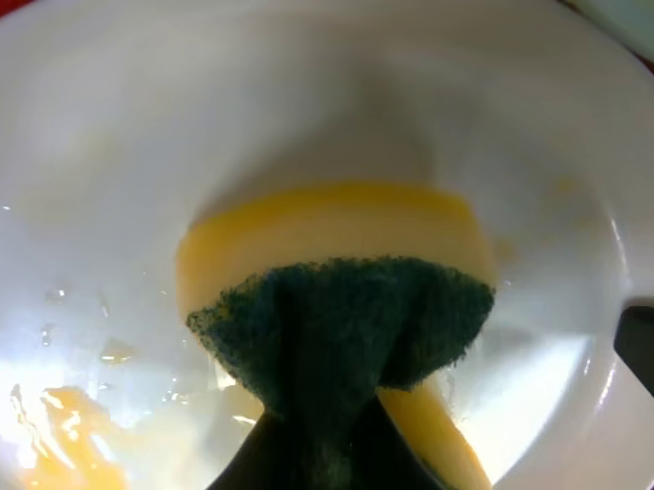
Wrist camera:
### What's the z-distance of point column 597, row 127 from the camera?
About 3.3 in.

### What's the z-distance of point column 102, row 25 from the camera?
About 2.5 in.

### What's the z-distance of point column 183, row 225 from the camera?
About 3.4 in.

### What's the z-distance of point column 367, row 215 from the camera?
About 3.5 in.

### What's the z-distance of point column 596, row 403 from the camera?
About 4.7 in.

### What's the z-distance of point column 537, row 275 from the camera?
About 4.1 in.

